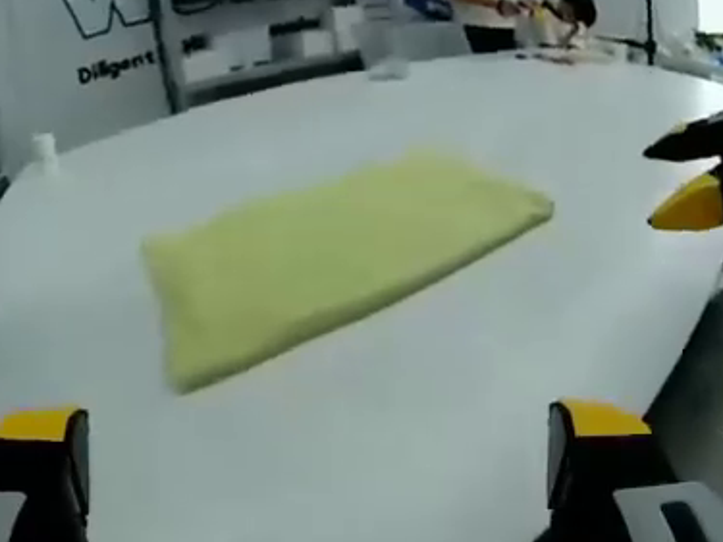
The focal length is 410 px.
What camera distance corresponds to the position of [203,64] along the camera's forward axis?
188.1cm

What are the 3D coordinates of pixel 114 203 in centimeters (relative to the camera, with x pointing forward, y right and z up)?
(50.3, -35.1, 9.0)

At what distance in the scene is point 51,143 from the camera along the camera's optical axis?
0.72 m

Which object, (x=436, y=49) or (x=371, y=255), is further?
(x=436, y=49)

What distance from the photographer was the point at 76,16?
5.540ft

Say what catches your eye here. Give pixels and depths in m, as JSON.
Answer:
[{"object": "white table", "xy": [332, 477], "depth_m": 0.187}, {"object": "pale yellow garment", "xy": [340, 255], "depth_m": 0.345}]

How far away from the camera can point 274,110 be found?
2.806 feet

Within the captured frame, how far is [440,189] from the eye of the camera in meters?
0.43

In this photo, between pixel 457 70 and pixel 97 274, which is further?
pixel 457 70

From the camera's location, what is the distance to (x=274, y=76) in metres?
2.54

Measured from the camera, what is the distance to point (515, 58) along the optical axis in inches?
52.50

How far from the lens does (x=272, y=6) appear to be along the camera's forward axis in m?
2.40

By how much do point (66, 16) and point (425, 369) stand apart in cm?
279.2

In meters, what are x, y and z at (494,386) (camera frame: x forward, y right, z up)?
(0.223, 0.078, -0.068)

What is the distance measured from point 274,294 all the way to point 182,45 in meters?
2.63

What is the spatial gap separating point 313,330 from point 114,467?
15.8 centimetres

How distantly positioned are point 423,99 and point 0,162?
6.539ft
